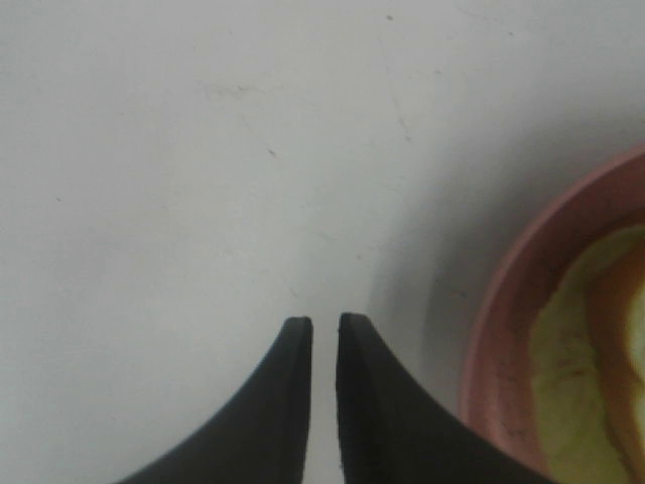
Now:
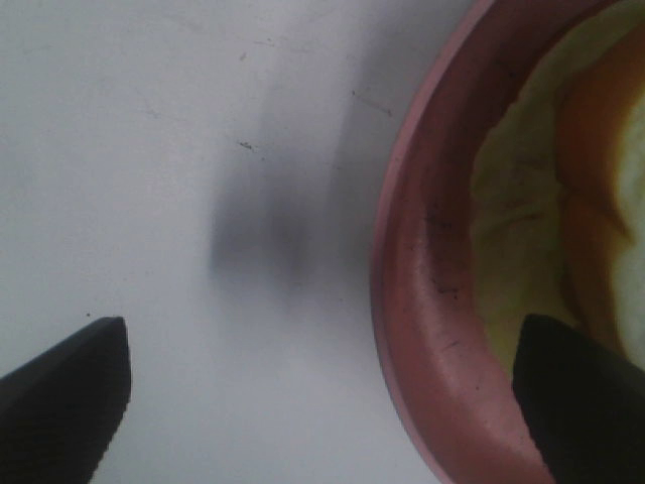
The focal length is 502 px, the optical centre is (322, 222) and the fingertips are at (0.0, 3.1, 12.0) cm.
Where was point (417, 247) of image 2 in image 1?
[491, 396]
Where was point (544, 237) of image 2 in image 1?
[587, 388]
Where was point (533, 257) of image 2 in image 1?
[580, 404]
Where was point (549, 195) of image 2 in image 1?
[587, 357]
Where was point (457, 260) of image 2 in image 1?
[521, 408]
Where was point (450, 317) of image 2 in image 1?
[520, 455]
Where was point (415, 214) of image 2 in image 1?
[489, 371]
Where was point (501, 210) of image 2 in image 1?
[553, 368]
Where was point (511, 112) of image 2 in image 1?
[554, 297]
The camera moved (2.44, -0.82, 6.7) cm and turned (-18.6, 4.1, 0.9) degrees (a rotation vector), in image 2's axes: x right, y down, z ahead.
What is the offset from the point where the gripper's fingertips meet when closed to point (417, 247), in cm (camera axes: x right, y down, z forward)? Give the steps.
Match in image 1: (491, 396)
Lens distortion: small, but the parallax is too slight for a reliable depth
Depth by eye ≈ 15.4 cm
Right of the camera = (x - centre x) * depth / focal length = (417 - 322) * 15.4 / 502 = 2.9 cm
Down from the camera = (y - centre y) * depth / focal length = (247 - 222) * 15.4 / 502 = 0.8 cm
Offset = (right, down, depth) - fingertips = (2.9, 0.8, 15.4) - (0.0, 3.1, 12.0) = (2.9, -2.3, 3.4) cm
Is that point where the fingertips would close? no
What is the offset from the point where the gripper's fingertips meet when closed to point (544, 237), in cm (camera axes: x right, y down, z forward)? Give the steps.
Match in image 1: (587, 388)
Lens distortion: small, but the parallax is too slight for a reliable depth
Depth by eye ≈ 13.3 cm
Right of the camera = (x - centre x) * depth / focal length = (544 - 322) * 13.3 / 502 = 5.9 cm
Down from the camera = (y - centre y) * depth / focal length = (237 - 222) * 13.3 / 502 = 0.4 cm
Offset = (right, down, depth) - fingertips = (5.9, 0.4, 13.3) - (0.0, 3.1, 12.0) = (5.9, -2.7, 1.3) cm
Is that point where the fingertips would close? no
